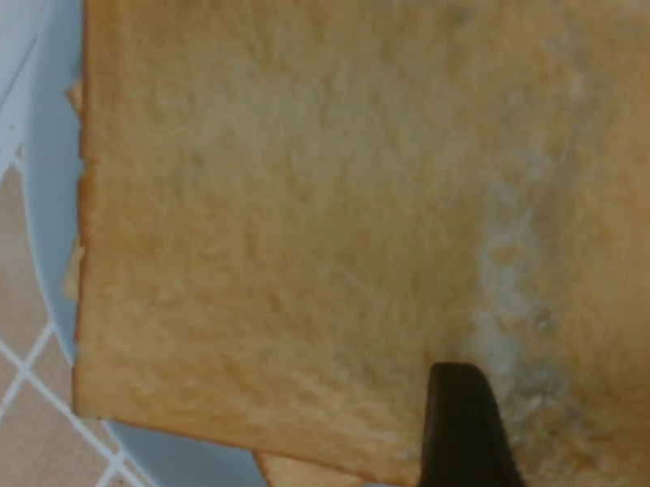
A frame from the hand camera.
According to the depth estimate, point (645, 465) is 109 mm from the camera.
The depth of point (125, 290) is 139 mm.
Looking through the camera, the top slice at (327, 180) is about 125 mm away.
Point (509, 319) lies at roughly 115 mm from the camera.
